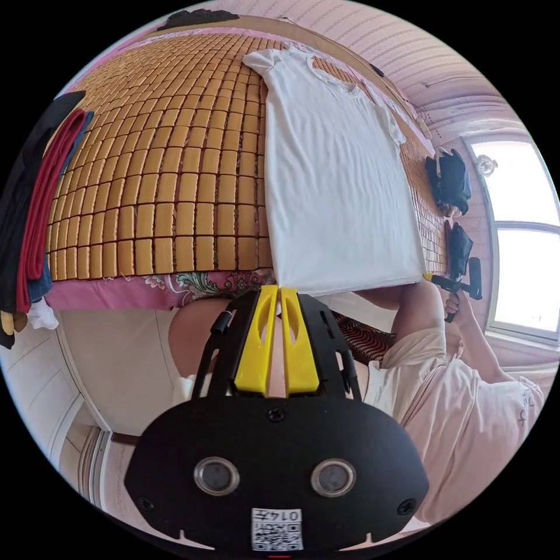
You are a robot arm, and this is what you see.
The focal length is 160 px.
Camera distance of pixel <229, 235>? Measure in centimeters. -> 19 centimeters
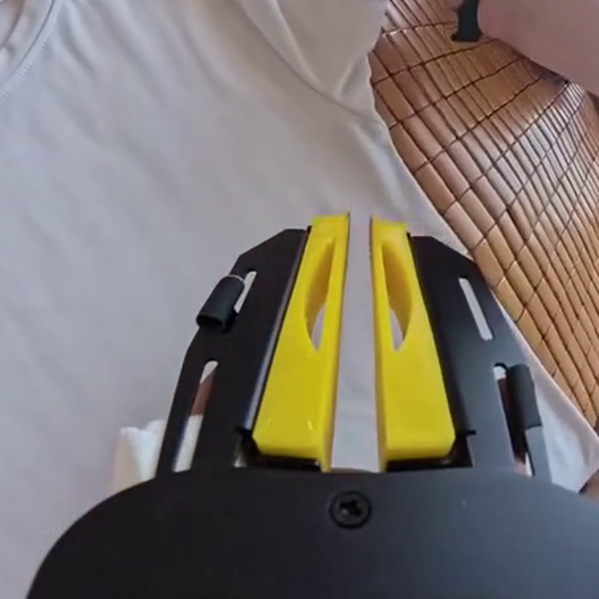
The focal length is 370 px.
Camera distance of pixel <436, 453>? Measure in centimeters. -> 6 centimeters
